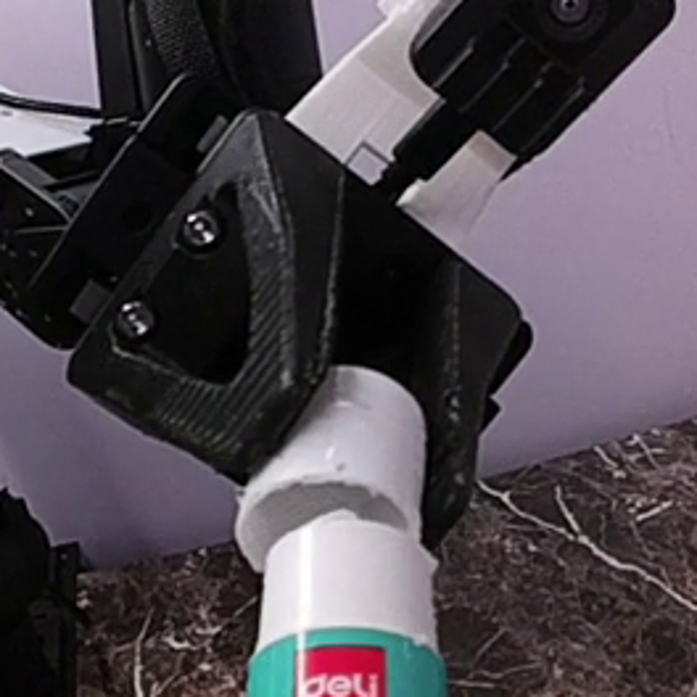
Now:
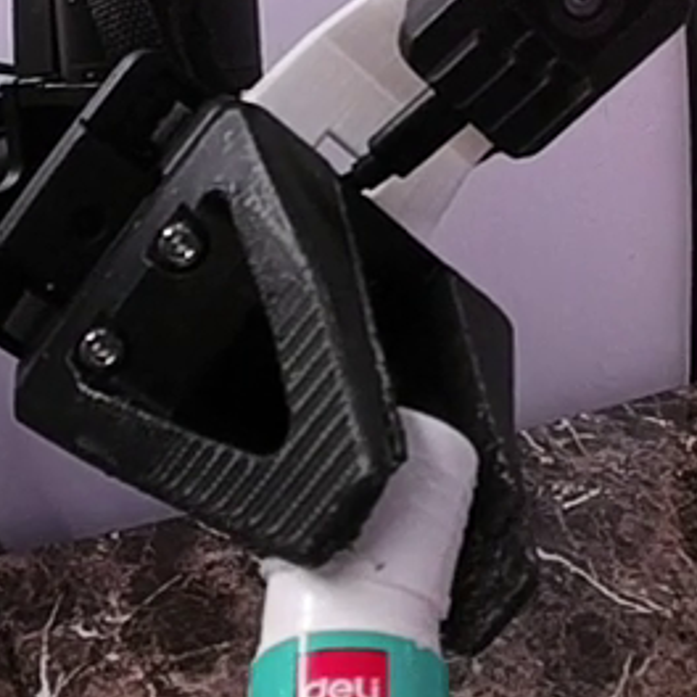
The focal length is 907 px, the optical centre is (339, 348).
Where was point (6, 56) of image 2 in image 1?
[94, 100]
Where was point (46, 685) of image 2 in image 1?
[140, 693]
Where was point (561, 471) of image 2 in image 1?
[634, 485]
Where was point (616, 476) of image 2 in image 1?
[687, 489]
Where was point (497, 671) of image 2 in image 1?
[577, 675]
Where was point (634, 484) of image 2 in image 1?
out of view
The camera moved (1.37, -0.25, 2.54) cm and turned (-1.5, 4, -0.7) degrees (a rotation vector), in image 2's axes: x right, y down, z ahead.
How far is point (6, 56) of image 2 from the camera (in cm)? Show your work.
Same point in image 1: (94, 100)
Lens distortion: too large to triangulate
Estimated depth ≈ 62.3 cm
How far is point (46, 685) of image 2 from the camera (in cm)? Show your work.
Same point in image 1: (140, 693)
Lens distortion: too large to triangulate
Estimated depth ≈ 52.2 cm
